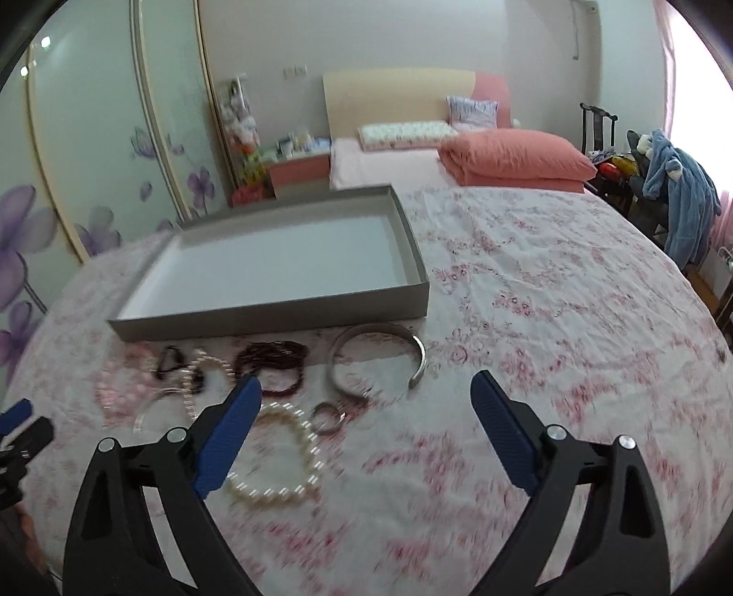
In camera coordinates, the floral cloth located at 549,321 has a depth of 19.8 centimeters.
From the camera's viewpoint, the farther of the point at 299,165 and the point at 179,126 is the point at 299,165.
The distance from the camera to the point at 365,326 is 20.7 centimeters.
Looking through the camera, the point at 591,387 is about 14.8 centimeters away.
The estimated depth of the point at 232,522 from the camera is 11.1 centimeters.
